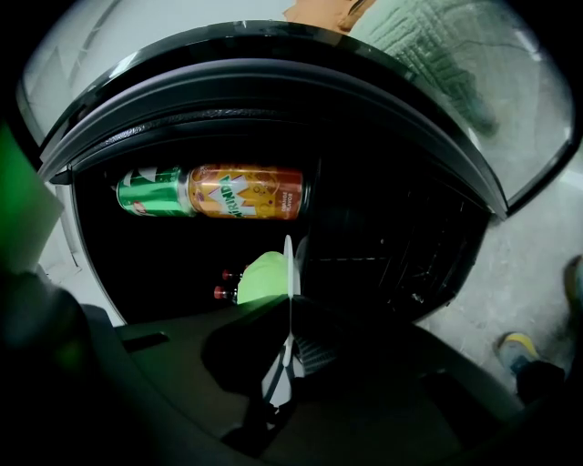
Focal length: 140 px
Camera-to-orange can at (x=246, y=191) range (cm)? 10.5
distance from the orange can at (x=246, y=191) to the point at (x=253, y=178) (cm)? 1.2
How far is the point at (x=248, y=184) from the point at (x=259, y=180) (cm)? 0.9
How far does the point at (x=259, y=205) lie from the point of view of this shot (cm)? 11.2
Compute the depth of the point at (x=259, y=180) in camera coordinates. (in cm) 10.4
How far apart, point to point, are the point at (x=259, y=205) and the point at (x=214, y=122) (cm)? 6.9
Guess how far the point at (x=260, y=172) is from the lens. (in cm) 10.4
